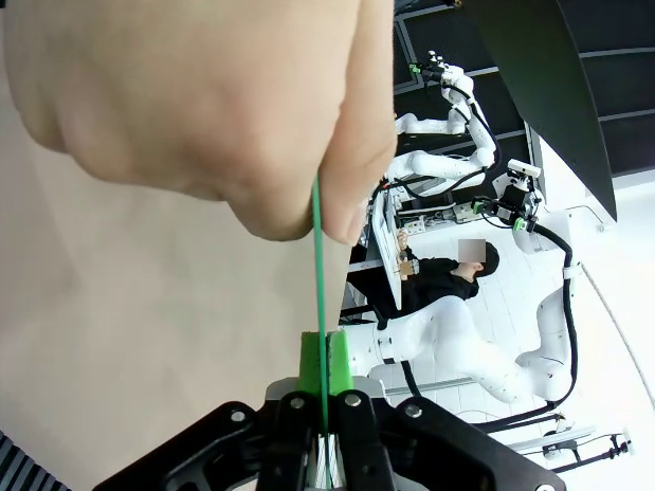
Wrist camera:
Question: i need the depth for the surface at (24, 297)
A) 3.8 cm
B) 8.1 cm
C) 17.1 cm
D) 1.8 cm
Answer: C

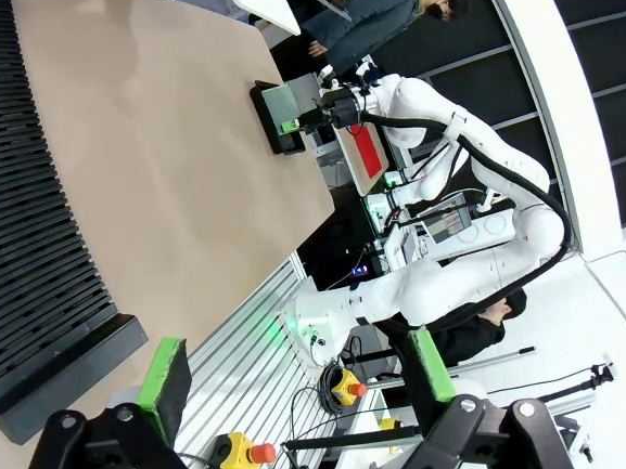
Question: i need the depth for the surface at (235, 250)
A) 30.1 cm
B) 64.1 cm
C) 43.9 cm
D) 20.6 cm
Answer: B

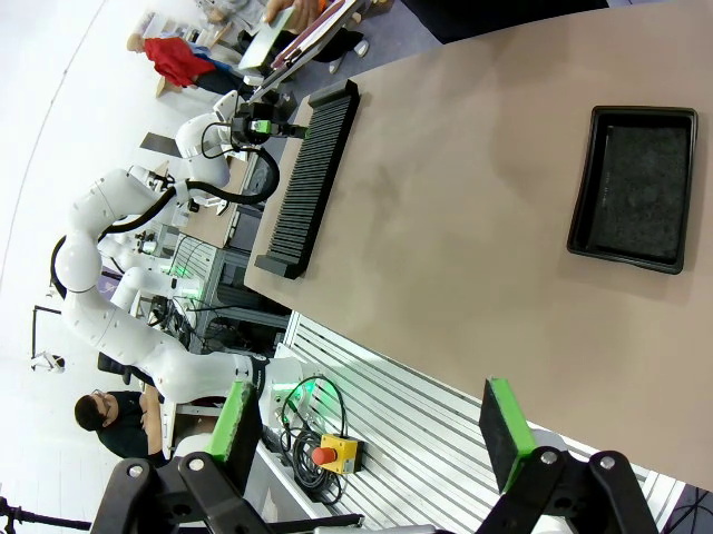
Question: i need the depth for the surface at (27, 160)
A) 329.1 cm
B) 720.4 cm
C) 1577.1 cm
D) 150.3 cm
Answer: A

